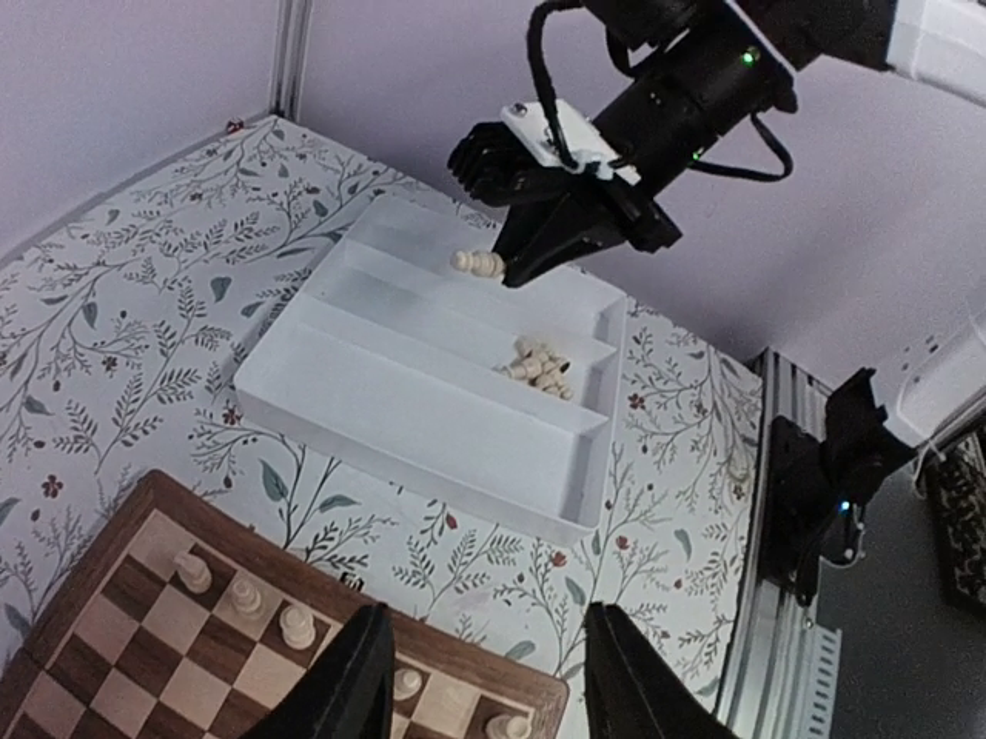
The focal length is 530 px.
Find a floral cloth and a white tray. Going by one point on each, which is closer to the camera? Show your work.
Floral cloth: at (134, 311), depth: about 36.4 cm
White tray: at (372, 370), depth: about 40.2 cm
Compare the depths: 36.4 < 40.2
Closer to the camera: floral cloth
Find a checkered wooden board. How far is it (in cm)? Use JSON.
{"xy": [128, 658], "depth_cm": 20.2}
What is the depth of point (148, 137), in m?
0.475
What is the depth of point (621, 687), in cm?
7.1
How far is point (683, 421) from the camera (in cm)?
47.1
